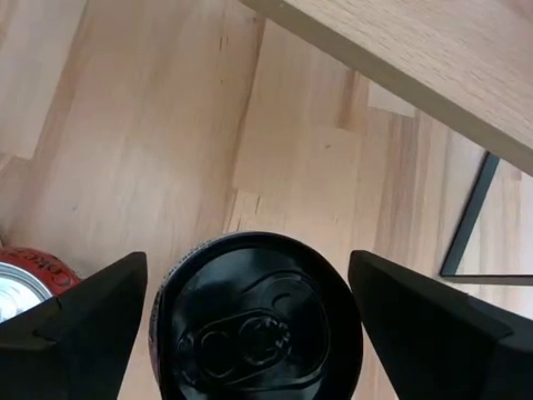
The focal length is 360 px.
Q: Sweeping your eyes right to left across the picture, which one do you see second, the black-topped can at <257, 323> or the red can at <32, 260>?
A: The red can
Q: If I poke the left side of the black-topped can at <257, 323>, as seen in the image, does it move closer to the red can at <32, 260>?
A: No
